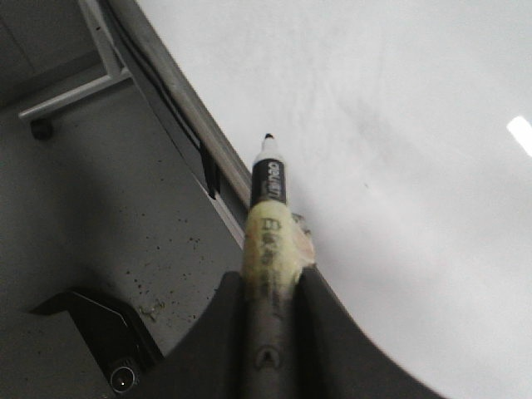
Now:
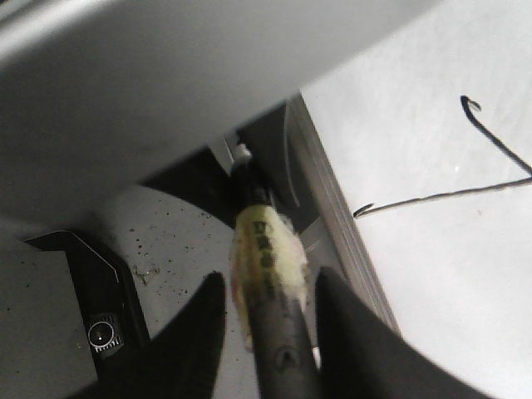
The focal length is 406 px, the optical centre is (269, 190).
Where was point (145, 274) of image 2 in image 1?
[151, 311]
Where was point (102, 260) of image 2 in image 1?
[106, 310]
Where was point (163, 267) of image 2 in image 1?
[166, 299]
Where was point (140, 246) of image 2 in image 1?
[139, 286]
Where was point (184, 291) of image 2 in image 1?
[193, 316]
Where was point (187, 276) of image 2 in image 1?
[192, 301]
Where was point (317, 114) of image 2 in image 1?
[232, 138]
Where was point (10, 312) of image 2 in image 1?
[29, 382]
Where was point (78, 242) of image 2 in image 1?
[78, 299]
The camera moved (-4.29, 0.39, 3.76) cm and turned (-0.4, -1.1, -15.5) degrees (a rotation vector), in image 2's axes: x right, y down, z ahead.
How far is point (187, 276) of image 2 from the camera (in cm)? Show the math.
Same point in image 1: (192, 301)
Lens distortion: small
Without the rotation = (192, 301) rotated by (0.4, 1.1, 15.5) degrees = (174, 274)
Shift in x = 174 - 187 = -13 px
Pixels from centre = 174 - 269 = -95 px
Depth = (focal length * move right - pixels from centre * move ahead) / shift = (406 * (-4.29) - (-95) * 3.76) / (-13) = (-1741.74 - (-357.2)) / (-13) = -1384.54 / (-13) = 106.5 cm
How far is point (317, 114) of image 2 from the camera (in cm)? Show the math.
Same point in image 1: (232, 138)
Lens distortion: small
Without the rotation = (232, 138) rotated by (0.4, 1.1, 15.5) degrees = (255, 128)
Shift in x = 255 - 317 = -62 px
Pixels from centre = 255 - 269 = -14 px
Depth = (focal length * move right - pixels from centre * move ahead) / shift = (406 * (-4.29) - (-14) * 3.76) / (-62) = (-1741.74 - (-52.64)) / (-62) = -1689.1 / (-62) = 27.2 cm
